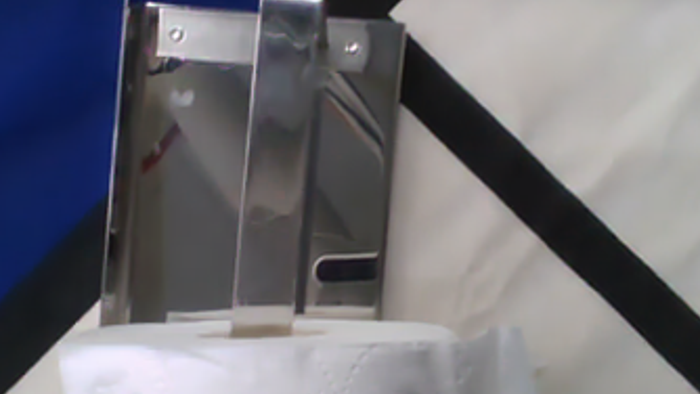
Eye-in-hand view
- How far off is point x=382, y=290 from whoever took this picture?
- 35.2 centimetres, roughly.
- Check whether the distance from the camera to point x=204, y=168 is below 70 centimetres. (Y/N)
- Y.
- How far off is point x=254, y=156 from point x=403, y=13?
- Estimated: 11.5 centimetres.
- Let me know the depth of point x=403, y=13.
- Depth: 36.2 centimetres.
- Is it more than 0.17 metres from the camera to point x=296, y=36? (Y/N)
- Y.
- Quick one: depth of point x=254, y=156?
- Close to 27.4 centimetres.
